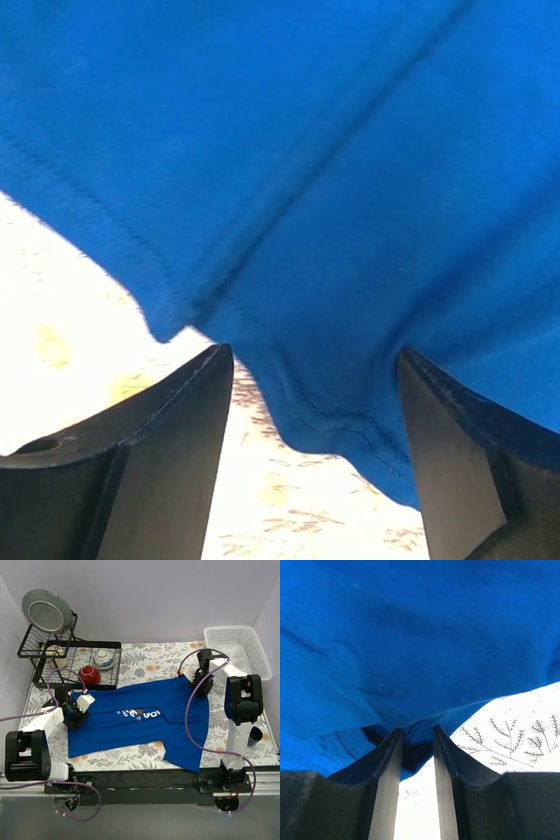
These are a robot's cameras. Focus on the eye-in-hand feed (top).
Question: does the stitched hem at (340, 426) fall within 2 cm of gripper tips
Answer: No

